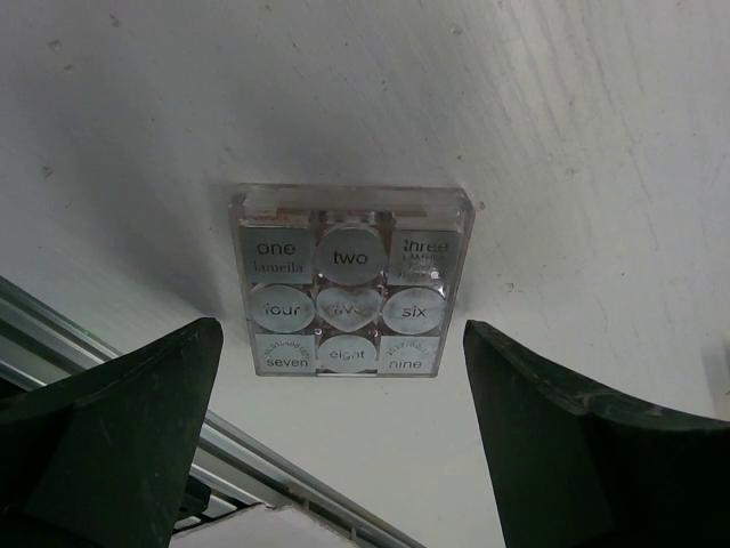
Are my fingertips within 1cm of the grey square palette near (348, 280)?
1: No
2: Yes

1

